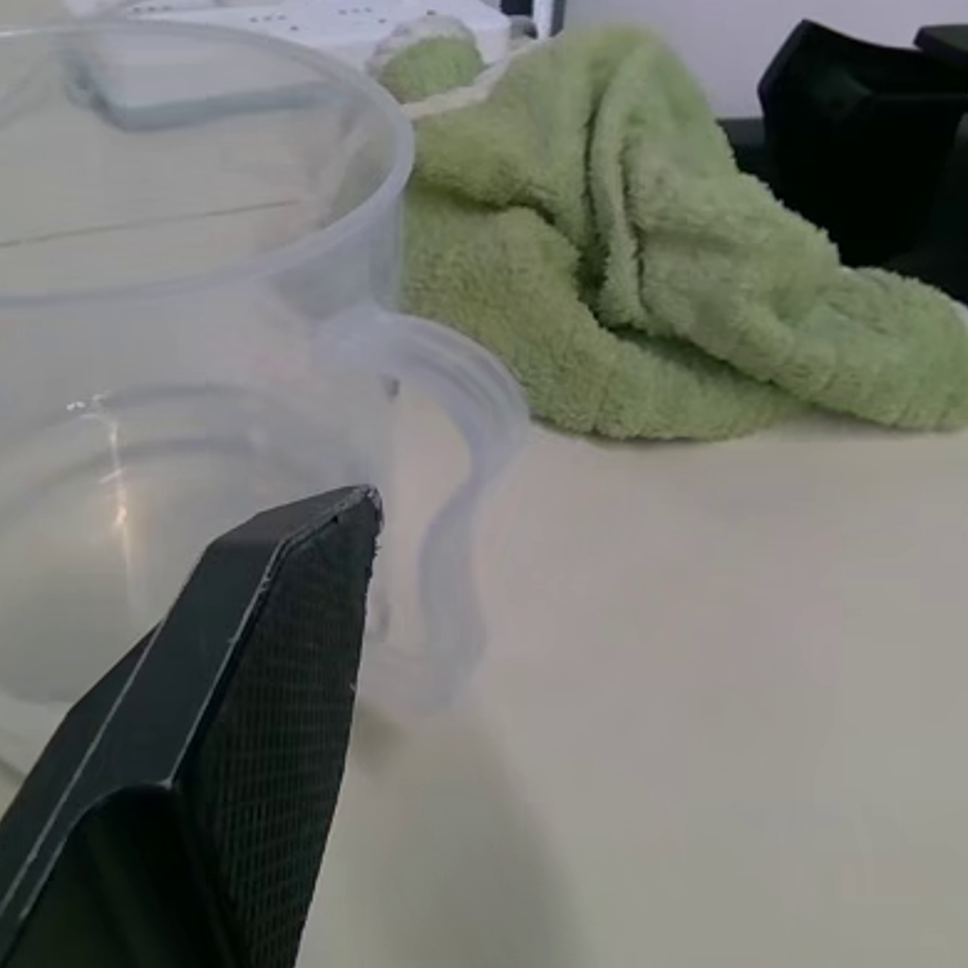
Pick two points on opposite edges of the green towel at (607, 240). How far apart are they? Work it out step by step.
Real span ≈ 16.6 cm
Edge pixels: (386, 45), (802, 411)
Span in the image = √((802 - 386)² + (411 - 45)²) = 554 px
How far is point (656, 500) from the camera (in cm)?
24.7
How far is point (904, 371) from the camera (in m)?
0.268
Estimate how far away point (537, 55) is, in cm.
29.0
